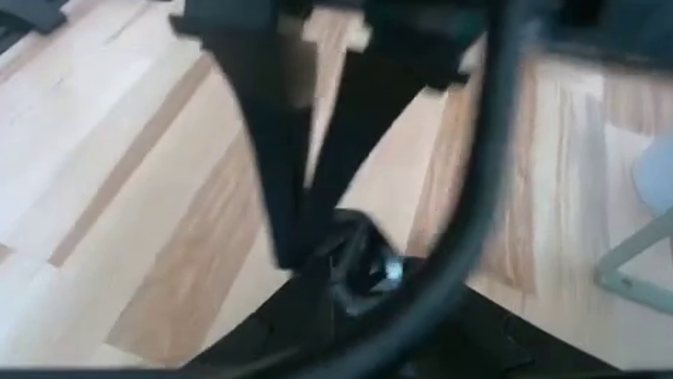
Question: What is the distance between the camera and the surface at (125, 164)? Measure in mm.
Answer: 293

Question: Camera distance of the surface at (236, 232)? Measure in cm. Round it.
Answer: 28

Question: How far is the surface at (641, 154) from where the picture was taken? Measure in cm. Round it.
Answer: 36

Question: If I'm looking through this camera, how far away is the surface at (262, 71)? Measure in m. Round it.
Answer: 0.12

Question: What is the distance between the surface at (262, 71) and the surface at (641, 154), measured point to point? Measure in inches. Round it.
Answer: 14

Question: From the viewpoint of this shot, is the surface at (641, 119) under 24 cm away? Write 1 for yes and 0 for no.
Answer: 0

